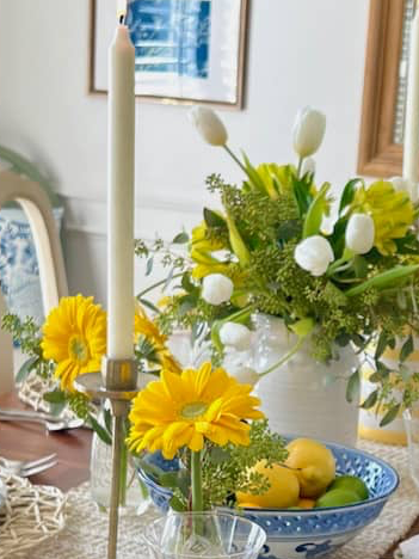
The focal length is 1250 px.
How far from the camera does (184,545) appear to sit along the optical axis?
3.22 ft

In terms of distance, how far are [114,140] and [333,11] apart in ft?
7.79

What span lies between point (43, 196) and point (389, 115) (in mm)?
1262

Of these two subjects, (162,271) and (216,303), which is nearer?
(216,303)

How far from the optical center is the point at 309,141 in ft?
4.92

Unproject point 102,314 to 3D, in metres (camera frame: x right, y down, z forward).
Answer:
(-0.10, 0.03, 1.20)

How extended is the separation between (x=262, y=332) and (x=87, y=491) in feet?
0.92

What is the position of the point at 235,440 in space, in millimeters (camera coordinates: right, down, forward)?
(21, 127, 983)

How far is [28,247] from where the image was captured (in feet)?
11.4

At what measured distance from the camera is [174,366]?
132 centimetres

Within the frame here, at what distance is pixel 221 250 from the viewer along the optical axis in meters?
1.50

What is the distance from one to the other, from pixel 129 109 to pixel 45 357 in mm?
289

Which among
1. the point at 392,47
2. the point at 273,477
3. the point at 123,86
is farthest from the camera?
the point at 392,47

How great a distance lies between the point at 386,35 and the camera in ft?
10.6

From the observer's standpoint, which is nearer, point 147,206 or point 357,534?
point 357,534

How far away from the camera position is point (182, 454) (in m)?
1.10

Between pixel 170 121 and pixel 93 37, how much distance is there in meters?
0.34

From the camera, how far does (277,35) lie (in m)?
3.38

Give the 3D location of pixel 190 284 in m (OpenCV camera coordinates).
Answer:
(-0.02, 0.01, 1.49)

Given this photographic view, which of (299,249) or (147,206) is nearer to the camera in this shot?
(299,249)

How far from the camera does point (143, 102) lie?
140 inches

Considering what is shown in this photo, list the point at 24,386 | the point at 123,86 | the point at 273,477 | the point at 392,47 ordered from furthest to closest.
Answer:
the point at 392,47, the point at 24,386, the point at 273,477, the point at 123,86

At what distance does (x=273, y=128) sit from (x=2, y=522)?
2209 millimetres
